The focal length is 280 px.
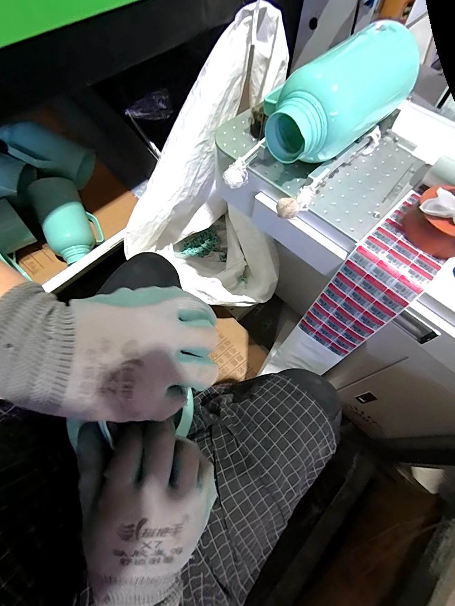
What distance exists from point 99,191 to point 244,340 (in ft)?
2.34

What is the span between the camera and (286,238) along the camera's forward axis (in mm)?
525

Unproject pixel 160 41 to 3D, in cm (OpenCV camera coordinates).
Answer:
(-13.9, -54.3, 58.6)

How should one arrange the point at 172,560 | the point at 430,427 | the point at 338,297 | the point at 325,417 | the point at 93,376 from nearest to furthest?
1. the point at 93,376
2. the point at 172,560
3. the point at 325,417
4. the point at 338,297
5. the point at 430,427

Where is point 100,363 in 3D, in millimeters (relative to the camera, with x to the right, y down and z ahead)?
(-80, 38, 179)

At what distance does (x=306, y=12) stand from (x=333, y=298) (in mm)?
1261

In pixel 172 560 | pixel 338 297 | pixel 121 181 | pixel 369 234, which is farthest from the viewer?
pixel 121 181

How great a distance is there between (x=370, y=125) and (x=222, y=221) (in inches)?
32.33

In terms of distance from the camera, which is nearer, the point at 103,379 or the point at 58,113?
the point at 103,379

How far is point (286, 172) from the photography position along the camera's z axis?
48.7 centimetres

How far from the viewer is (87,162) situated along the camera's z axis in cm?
84.1

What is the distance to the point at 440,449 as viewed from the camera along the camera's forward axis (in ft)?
1.82

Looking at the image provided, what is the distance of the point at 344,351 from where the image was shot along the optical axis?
1.775 feet

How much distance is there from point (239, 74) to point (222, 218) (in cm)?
55.4

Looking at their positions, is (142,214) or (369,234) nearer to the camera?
(369,234)

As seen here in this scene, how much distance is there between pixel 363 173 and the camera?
1.607ft

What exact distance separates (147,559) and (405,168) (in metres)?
0.63

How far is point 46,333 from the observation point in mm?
175

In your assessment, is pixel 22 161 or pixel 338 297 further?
pixel 22 161

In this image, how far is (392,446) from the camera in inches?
27.36

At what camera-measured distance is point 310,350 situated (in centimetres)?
60.2

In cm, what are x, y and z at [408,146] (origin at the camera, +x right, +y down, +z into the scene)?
(33.7, -29.3, 52.6)

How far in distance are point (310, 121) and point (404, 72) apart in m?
0.19
